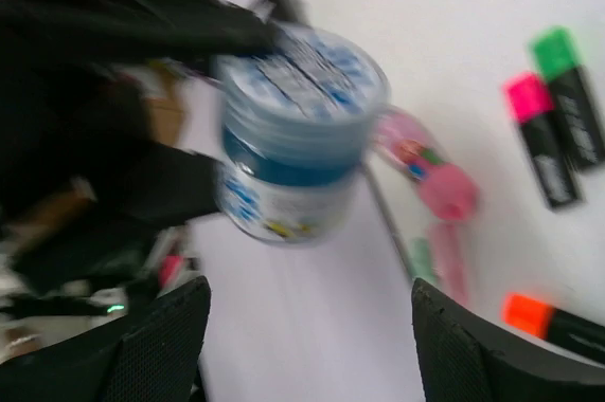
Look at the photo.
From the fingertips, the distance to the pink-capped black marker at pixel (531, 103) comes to 253 millimetres.
